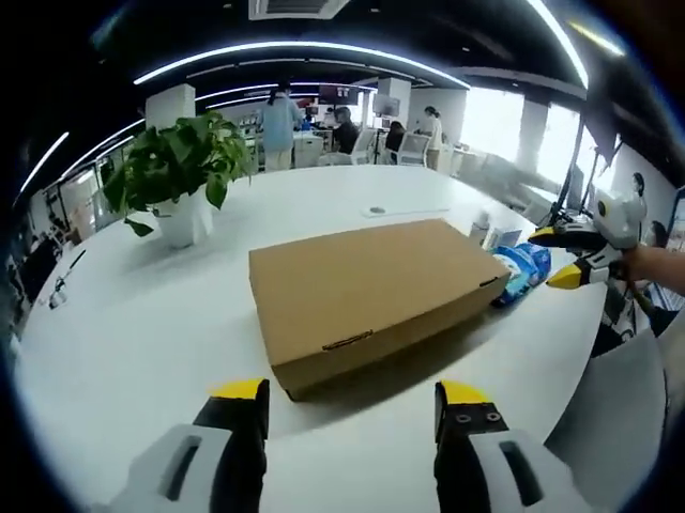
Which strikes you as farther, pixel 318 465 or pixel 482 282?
pixel 482 282

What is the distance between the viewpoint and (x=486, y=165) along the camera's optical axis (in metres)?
3.40

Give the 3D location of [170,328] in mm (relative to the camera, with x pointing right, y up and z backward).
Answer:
(-273, -75, -250)

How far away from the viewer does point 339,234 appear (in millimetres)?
282

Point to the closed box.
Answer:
[368, 289]

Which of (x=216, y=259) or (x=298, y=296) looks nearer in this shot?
(x=298, y=296)

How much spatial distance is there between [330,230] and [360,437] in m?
0.40

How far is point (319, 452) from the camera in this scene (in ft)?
0.54

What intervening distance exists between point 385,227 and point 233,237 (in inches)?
13.45

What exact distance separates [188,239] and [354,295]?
44.5cm

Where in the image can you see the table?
(128, 353)

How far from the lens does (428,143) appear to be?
2.65 metres

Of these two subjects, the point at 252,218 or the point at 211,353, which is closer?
the point at 211,353

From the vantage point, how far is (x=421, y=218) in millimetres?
569

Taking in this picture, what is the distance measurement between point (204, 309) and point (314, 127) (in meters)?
5.36

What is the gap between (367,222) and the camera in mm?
522

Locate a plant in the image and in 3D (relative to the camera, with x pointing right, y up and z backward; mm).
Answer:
[178,160], at (-290, 196, -251)

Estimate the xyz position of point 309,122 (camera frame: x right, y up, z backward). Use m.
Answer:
(-1.024, 3.709, -4.347)

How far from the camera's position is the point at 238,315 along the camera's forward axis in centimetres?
28.6

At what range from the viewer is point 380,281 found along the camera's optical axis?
0.22 metres
